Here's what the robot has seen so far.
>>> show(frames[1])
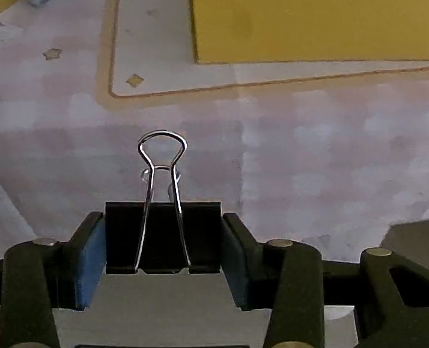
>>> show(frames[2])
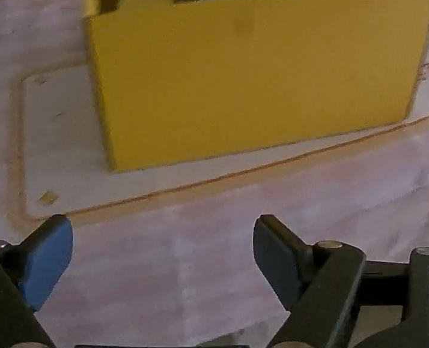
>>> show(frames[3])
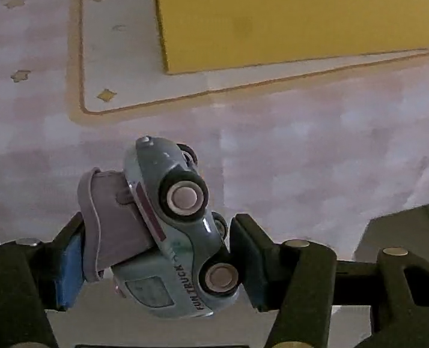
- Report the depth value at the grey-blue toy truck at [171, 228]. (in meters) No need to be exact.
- Around 0.12 meters
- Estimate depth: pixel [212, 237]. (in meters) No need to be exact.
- Around 0.12 meters
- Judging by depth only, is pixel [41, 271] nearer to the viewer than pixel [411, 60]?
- Yep
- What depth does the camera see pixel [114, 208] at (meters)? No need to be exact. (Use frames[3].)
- Around 0.12 meters
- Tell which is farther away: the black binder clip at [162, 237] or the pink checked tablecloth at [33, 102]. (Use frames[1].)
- The pink checked tablecloth
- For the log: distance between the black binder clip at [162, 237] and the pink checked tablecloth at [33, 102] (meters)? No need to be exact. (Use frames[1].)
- Around 0.23 meters
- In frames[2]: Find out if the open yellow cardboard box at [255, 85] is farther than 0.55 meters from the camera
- Nope
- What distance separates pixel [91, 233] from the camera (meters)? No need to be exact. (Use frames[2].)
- Around 0.27 meters
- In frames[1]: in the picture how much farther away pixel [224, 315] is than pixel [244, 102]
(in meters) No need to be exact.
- Around 0.65 meters
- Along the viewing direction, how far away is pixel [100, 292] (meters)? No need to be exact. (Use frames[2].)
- Around 0.29 meters
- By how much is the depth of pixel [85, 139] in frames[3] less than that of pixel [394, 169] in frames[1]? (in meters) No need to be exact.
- 0.07 meters
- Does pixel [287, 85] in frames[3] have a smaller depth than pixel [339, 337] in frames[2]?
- Nope
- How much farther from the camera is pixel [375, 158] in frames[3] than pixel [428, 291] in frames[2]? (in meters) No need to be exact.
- 0.29 meters
